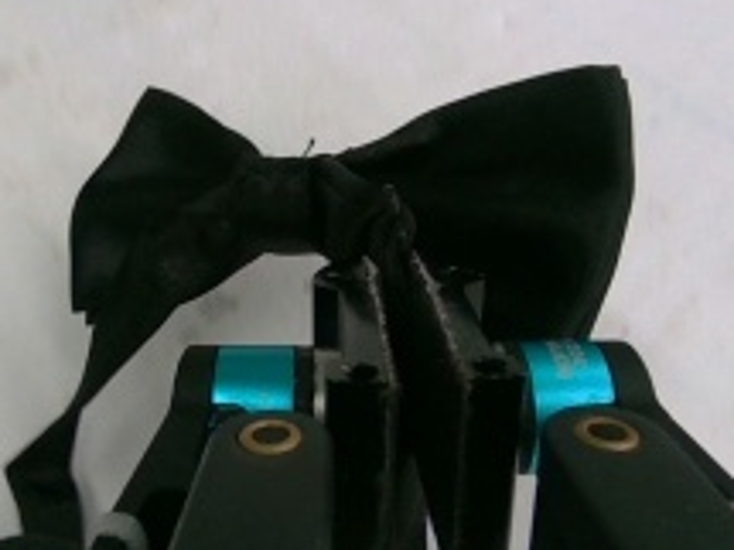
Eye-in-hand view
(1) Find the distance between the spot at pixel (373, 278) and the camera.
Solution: around 10.8 cm
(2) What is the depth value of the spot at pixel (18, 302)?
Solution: around 16.4 cm
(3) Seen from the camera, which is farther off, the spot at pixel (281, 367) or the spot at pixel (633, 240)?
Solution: the spot at pixel (633, 240)
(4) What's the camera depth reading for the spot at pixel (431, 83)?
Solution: around 21.0 cm
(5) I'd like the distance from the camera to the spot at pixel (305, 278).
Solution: around 17.3 cm
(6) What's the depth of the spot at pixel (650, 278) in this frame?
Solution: around 18.4 cm
